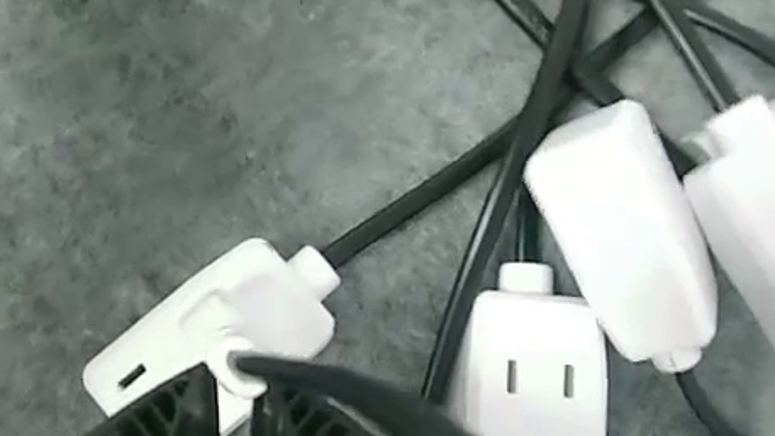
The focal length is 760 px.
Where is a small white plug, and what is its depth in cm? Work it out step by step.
Position in the image: (531, 380)
Opposite edges: (453, 395), (606, 395)
Size in pixels = 606 − 453 = 153 px
True size ≈ 3.1 cm
Distance from the camera = focal length × true size ÷ size in pixels = 760 × 3.1 ÷ 153 = 15.4 cm
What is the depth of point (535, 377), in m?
0.160
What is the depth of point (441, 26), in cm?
18.2
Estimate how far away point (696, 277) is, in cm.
15.1
